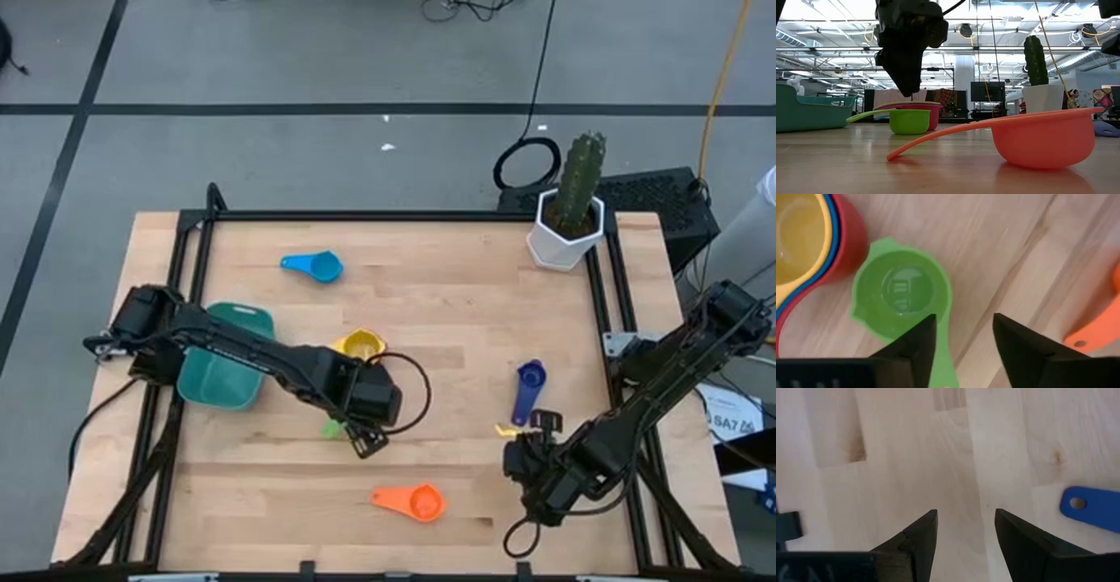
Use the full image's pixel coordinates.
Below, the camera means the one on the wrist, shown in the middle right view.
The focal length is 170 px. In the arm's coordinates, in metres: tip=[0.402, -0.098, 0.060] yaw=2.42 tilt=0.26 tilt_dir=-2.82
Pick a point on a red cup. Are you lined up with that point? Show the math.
Red cup: pixel (853, 241)
Spot straight below the gripper: (951, 304)
Error right in the image ~ -0.073 m
Error up in the image ~ 0.053 m
Image right, in the arm's axes = (cos(yaw), sin(yaw)) = (cos(2.42), sin(2.42)) = (-0.751, 0.661)
Image up, in the arm's axes = (-sin(yaw), cos(yaw)) = (-0.661, -0.751)
Move = error right * image right + error up * image up = -0.073 * (-0.751, 0.661) + 0.053 * (-0.661, -0.751) = (0.020, -0.088) m
New position = tip + move = (0.402, -0.098) + (0.020, -0.088) = (0.422, -0.186) m
Length of the move = sqrt(0.020**2 + (-0.088)**2) = 0.090 m
Lined up (within 0.02 m)? 0.090 >= 0.02, so no
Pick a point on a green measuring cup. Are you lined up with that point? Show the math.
Green measuring cup: pixel (902, 294)
Spot straight below the gripper: (951, 304)
Error right in the image ~ -0.046 m
Error up in the image ~ 0.011 m
Image right, in the arm's axes = (cos(yaw), sin(yaw)) = (cos(2.42), sin(2.42)) = (-0.751, 0.661)
Image up, in the arm's axes = (-sin(yaw), cos(yaw)) = (-0.661, -0.751)
Move = error right * image right + error up * image up = -0.046 * (-0.751, 0.661) + 0.011 * (-0.661, -0.751) = (0.027, -0.039) m
New position = tip + move = (0.402, -0.098) + (0.027, -0.039) = (0.429, -0.137) m
Length of the move = sqrt(0.027**2 + (-0.039)**2) = 0.047 m
Lined up (within 0.02 m)? 0.047 >= 0.02, so no
